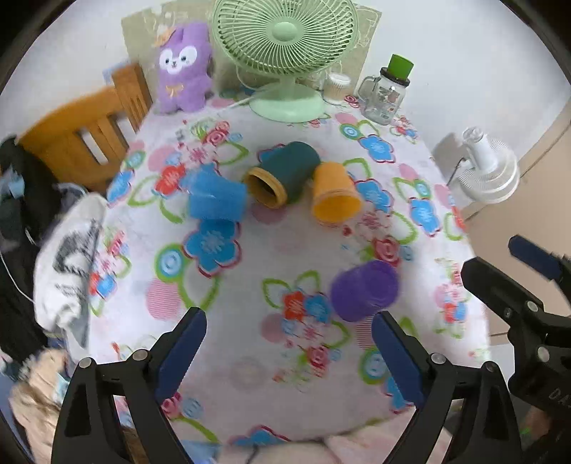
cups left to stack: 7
Input: Could you tell me how far apart the floral tablecloth located at (249, 271) and the spot at (318, 281) really are? Reply in plain English.
Output: A straight line from the floral tablecloth located at (249, 271) to the spot at (318, 281) would be 9.2 centimeters long.
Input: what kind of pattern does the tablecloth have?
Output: it has a floral pattern with colourful flowers, leaves and dots on white.
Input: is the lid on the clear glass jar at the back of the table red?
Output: no, the lid on that jar is green, not red.
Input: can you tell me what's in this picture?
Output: a table with a flowery cloth holds several coloured cups, a green fan, a purple plush toy and a glass jar, with black gripper fingers at the edges of the view.
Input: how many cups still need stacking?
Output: there are 7 cups left to stack.
Input: Give the depth of the purple cup located at (364, 290) relative to the camera. Reply in plain English.
Output: The z-distance from the camera to the purple cup located at (364, 290) is 20.9 centimeters.
Input: The orange cup located at (335, 194) is how far from the camera? Reply in plain English.
Output: From the lens, the orange cup located at (335, 194) is about 25.9 centimeters away.
